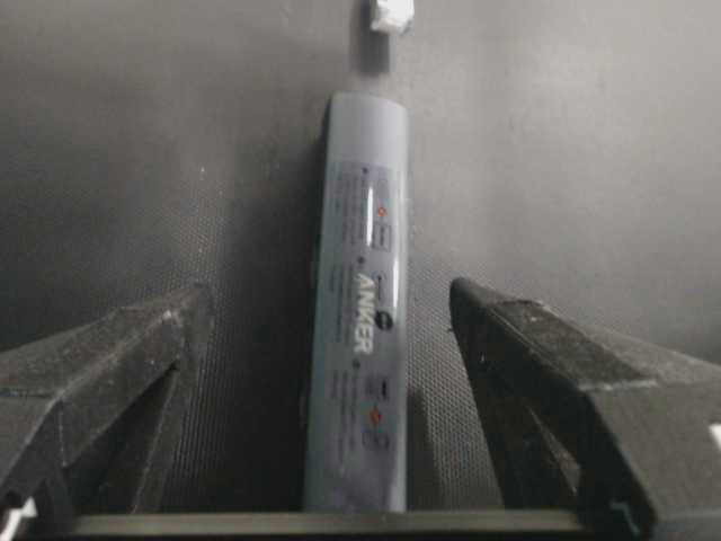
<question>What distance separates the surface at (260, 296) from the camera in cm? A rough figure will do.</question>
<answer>approximately 16 centimetres</answer>
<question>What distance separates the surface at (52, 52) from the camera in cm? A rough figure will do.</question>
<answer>approximately 18 centimetres</answer>
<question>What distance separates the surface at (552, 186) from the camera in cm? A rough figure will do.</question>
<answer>approximately 19 centimetres</answer>
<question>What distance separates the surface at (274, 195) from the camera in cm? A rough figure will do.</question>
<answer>approximately 18 centimetres</answer>
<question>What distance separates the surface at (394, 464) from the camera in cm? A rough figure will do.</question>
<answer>approximately 15 centimetres</answer>
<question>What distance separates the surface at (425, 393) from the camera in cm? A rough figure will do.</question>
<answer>approximately 16 centimetres</answer>
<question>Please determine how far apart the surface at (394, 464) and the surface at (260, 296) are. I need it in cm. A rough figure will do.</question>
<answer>approximately 5 centimetres</answer>
